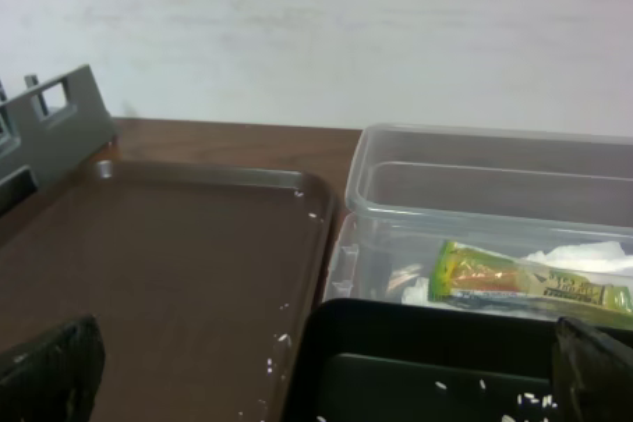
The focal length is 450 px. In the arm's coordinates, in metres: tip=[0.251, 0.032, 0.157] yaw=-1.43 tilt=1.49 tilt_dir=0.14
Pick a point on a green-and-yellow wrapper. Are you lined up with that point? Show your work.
Green-and-yellow wrapper: at (480, 280)
Where the gripper would land if lowered straight down: below the image
Error right in the image ≈ 0.102 m
Error up in the image ≈ 0.170 m
Image right, in the arm's axes = (cos(yaw), sin(yaw)) = (cos(-1.43), sin(-1.43)) = (0.140, -0.990)
Image up, in the arm's axes = (-sin(yaw), cos(yaw)) = (0.990, 0.140)
Move = error right × image right + error up × image up = 0.102 × (0.140, -0.990) + 0.170 × (0.990, 0.140) = (0.183, -0.077) m
Target = tip + move = (0.251, 0.032) + (0.183, -0.077) = (0.434, -0.045) m
Distance to move = √(0.183² + (-0.077)²) = 0.199 m
Lined up (within 0.02 m)? 0.199 ≥ 0.02, so no
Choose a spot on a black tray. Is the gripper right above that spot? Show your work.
Black tray: at (381, 350)
Where the gripper would land if lowered straight down: below the image
Error right in the image ≈ 0.032 m
Error up in the image ≈ 0.138 m
Image right, in the arm's axes = (cos(yaw), sin(yaw)) = (cos(-1.43), sin(-1.43)) = (0.140, -0.990)
Image up, in the arm's axes = (-sin(yaw), cos(yaw)) = (0.990, 0.140)
Move = error right × image right + error up × image up = 0.032 × (0.140, -0.990) + 0.138 × (0.990, 0.140) = (0.141, -0.012) m
Target = tip + move = (0.251, 0.032) + (0.141, -0.012) = (0.392, 0.020) m
Distance to move = √(0.141² + (-0.012)²) = 0.142 m
Lined up (within 0.02 m)? 0.142 ≥ 0.02, so no
